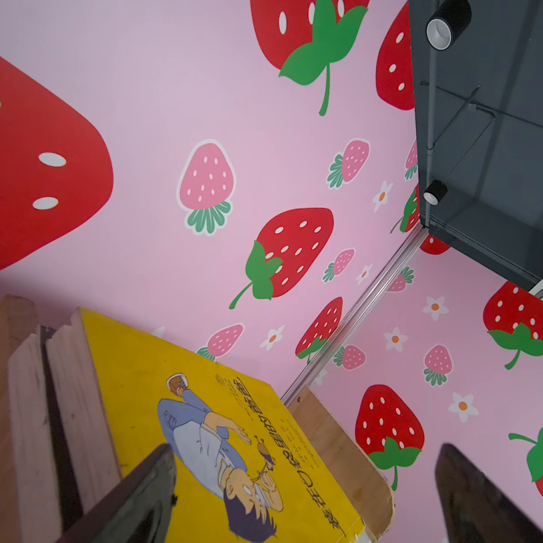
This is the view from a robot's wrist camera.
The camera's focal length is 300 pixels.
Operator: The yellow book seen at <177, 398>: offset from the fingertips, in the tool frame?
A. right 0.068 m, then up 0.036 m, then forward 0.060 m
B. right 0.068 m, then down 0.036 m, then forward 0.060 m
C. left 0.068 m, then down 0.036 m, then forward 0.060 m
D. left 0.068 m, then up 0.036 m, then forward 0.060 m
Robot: C
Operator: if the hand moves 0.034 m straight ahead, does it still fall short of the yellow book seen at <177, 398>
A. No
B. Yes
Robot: B
